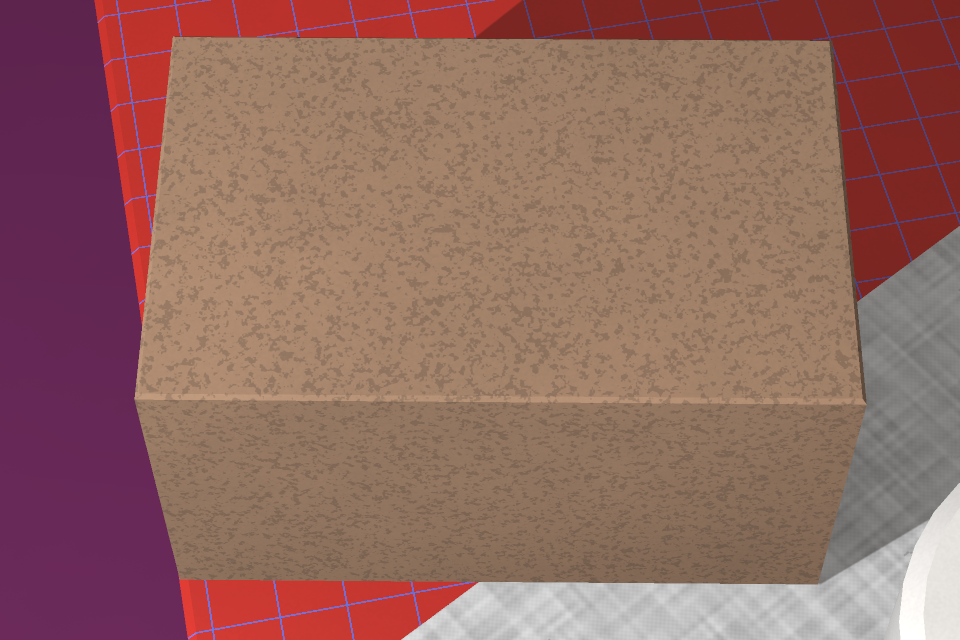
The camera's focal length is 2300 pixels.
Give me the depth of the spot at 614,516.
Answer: roughly 45.5 cm
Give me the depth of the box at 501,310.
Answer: roughly 42.8 cm
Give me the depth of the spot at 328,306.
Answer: roughly 42.9 cm
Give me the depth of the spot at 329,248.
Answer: roughly 43.6 cm
